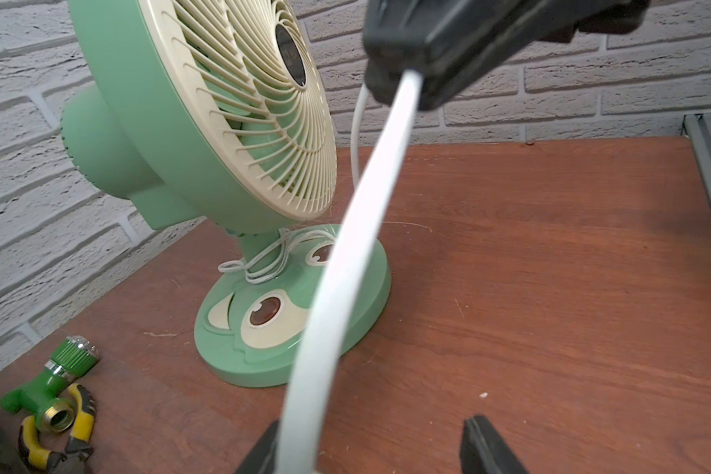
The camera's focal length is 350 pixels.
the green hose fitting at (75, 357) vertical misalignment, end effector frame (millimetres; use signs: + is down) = 191
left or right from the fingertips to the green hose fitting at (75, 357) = left
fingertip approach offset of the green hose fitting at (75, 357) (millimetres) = 205
